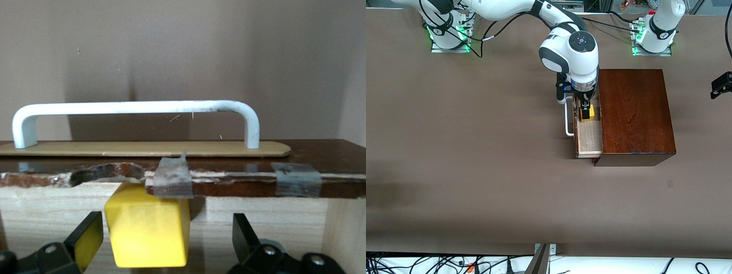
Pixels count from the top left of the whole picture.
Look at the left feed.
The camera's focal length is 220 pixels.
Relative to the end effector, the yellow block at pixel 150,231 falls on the left.
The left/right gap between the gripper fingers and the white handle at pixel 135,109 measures 0.8 inches to the left.
